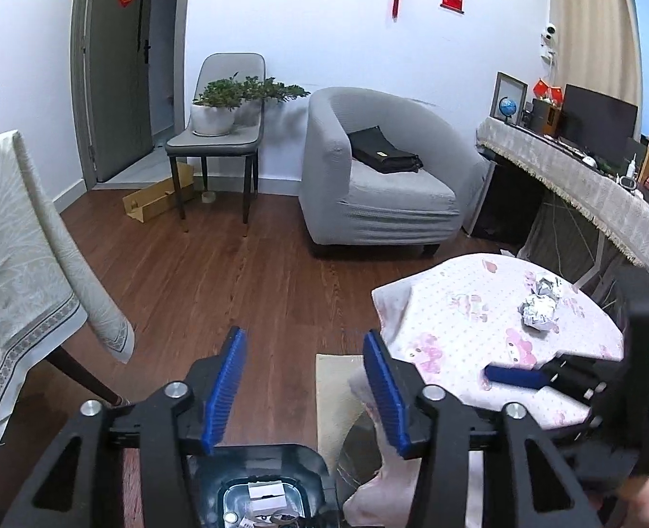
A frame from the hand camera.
i need the depth for the spot at (114, 169)
(Unit: inches) No need to be exact. Digits only.
=> 71
Which lies at a shorter distance from the camera: the dark teal plastic bin at (265, 502) or the crumpled foil wads at (540, 300)?
=> crumpled foil wads
What's the range from the camera to the wooden floor at (232, 277) (inches)? No need to be exact. Digits only.
=> 43
What's the 3D distance the wooden floor at (232, 277) to the dark teal plastic bin at (265, 502) (inches)? No need to be exact. Digits only.
=> 32
depth of the spot at (307, 437)
(Unit: inches) No need to be exact. Digits only.
=> 26
i need the depth for the spot at (487, 61)
(Unit: inches) No need to be exact. Digits only.
=> 48
